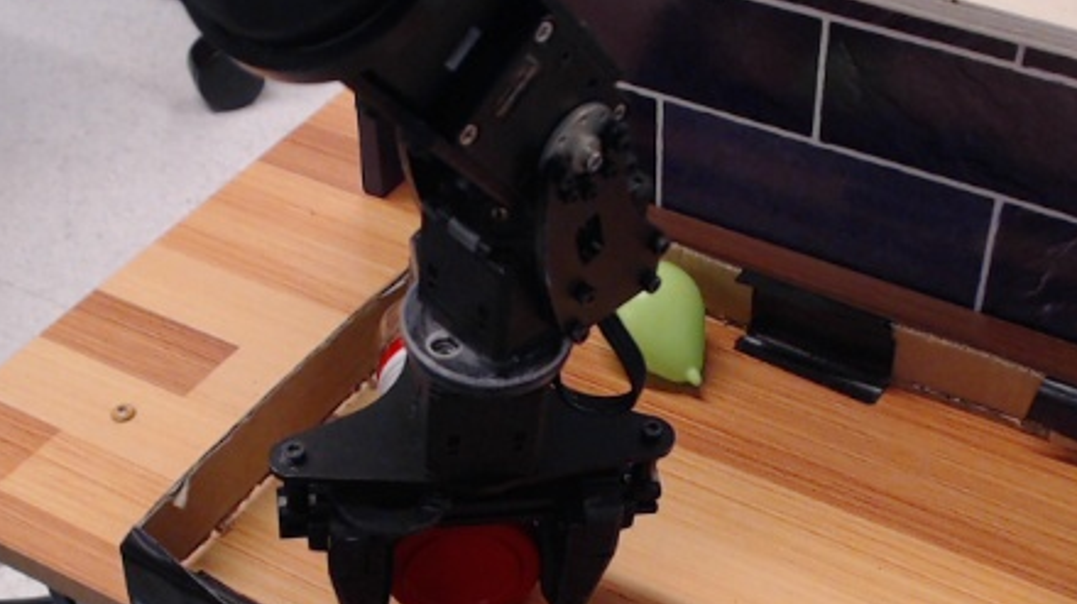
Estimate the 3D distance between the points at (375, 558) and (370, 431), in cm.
3.3
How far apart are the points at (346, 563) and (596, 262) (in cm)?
11.5
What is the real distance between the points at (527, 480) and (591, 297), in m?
0.067
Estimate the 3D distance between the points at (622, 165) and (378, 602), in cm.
15.5
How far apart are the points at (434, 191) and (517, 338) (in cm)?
3.6
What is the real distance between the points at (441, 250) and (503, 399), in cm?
3.6
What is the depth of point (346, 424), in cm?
37.4
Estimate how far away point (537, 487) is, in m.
0.393
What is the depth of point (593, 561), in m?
0.403
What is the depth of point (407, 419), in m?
0.377
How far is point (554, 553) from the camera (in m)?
0.416
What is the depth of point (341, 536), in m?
0.372
